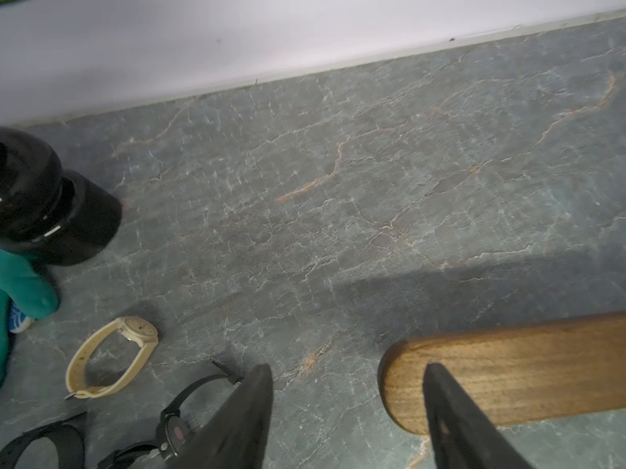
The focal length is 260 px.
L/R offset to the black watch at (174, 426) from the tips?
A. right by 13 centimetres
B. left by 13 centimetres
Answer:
B. left by 13 centimetres
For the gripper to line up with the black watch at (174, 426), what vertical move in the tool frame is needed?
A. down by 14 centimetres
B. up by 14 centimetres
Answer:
A. down by 14 centimetres
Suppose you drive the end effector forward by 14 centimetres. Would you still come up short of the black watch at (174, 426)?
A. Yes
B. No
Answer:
B. No
